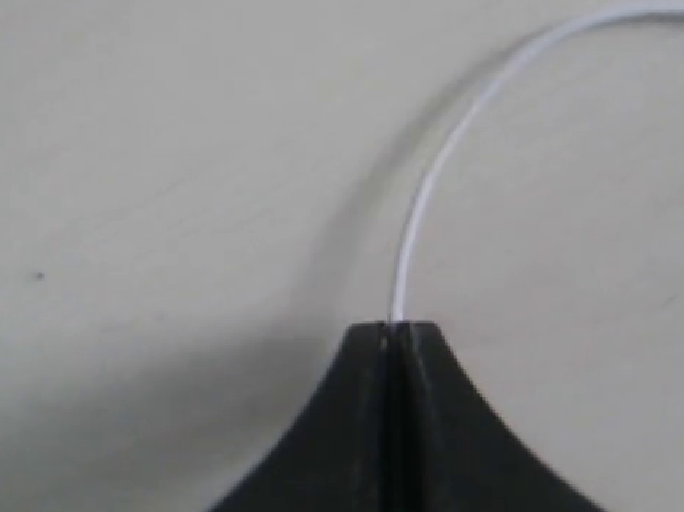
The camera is 11.4cm above the table.
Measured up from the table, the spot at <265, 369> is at 0.0cm.
